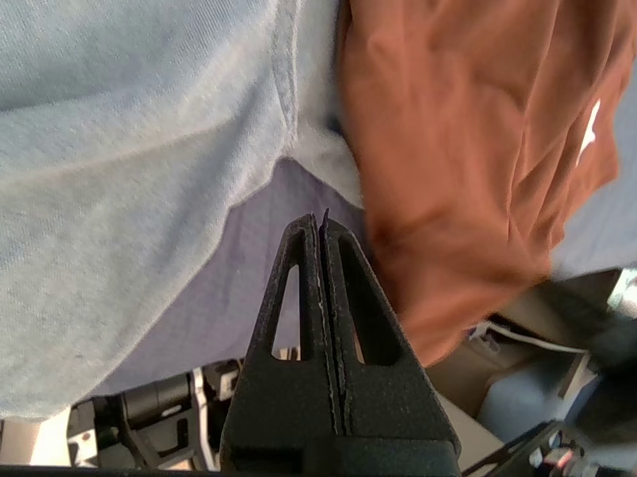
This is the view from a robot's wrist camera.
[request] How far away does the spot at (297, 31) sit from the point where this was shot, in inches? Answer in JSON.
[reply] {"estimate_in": 8.2}
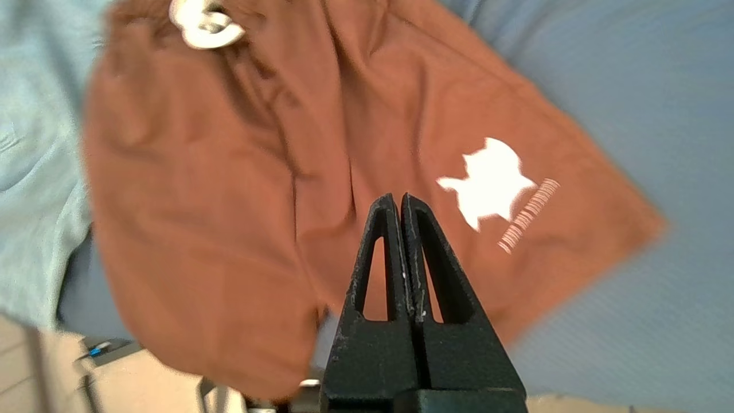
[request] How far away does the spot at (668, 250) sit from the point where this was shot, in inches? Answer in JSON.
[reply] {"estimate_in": 10.5}
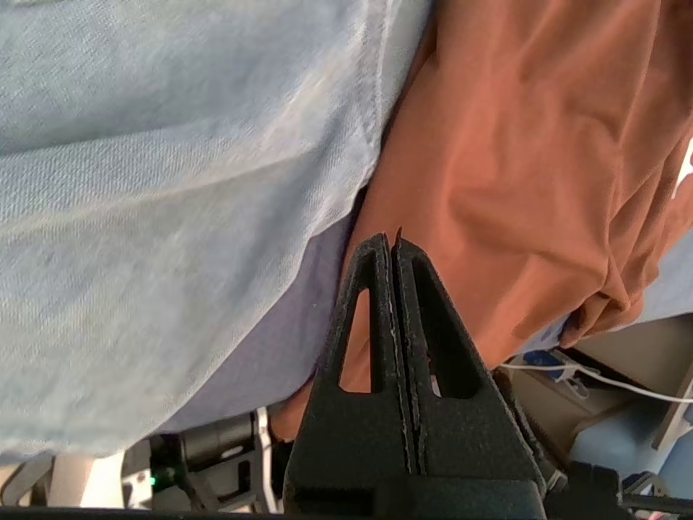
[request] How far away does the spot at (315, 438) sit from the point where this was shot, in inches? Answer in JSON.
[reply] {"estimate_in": 2.9}
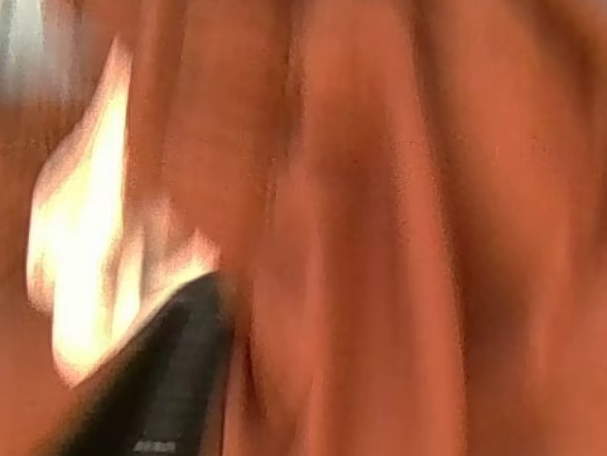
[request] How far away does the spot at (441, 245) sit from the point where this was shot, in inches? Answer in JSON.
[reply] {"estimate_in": 7.2}
